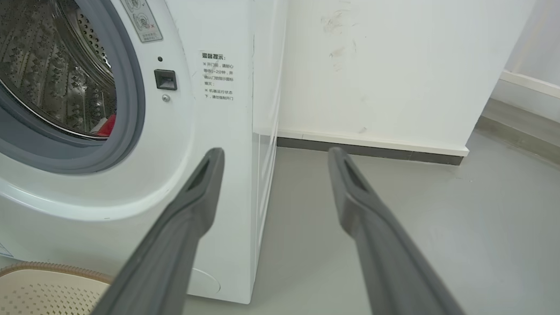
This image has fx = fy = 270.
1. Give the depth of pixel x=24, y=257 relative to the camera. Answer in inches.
around 21.5 in
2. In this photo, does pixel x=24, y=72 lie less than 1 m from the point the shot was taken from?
yes
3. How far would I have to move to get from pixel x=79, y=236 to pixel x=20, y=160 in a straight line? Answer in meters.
around 0.160 m
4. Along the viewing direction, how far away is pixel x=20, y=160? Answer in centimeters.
around 38.7 cm
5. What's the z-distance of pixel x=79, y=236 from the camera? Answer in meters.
around 0.458 m
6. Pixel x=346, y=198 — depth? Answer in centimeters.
around 8.9 cm
